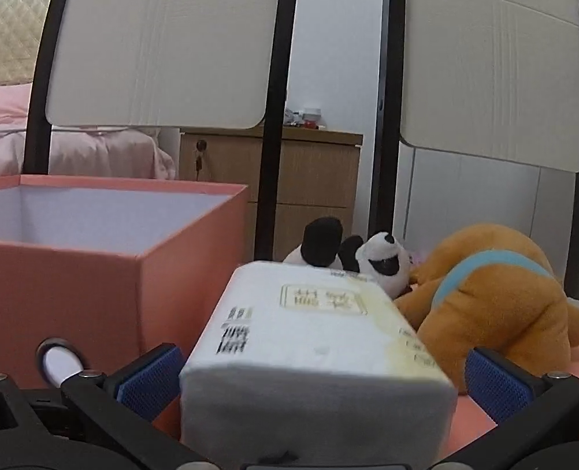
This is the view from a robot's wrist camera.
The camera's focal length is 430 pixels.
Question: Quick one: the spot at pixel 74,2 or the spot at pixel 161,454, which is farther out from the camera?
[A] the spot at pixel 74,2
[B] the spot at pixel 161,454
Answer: A

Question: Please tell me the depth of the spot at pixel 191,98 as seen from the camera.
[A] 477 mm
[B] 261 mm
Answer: A

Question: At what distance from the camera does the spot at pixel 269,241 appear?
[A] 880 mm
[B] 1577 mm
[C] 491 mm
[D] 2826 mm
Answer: C

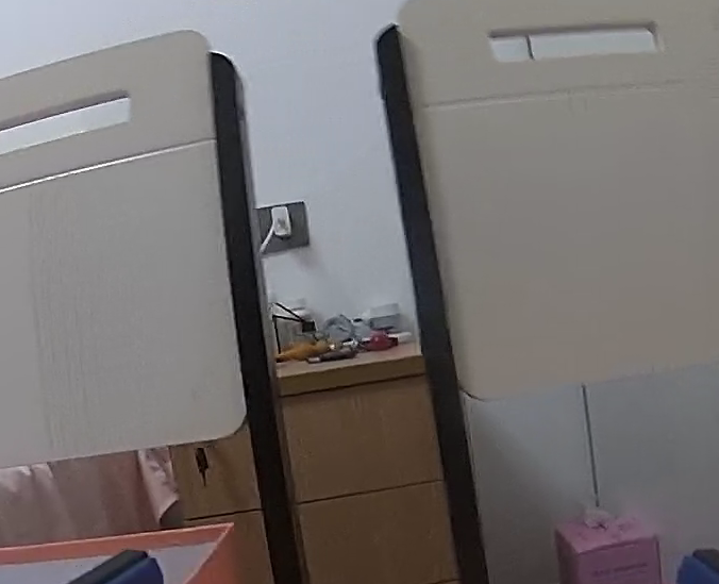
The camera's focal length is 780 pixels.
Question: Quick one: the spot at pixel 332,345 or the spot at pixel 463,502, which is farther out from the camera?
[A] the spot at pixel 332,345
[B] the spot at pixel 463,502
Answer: A

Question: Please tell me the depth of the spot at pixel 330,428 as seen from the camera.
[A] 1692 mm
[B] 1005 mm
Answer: B

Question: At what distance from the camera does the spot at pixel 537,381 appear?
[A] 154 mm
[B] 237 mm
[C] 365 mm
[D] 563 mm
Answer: D

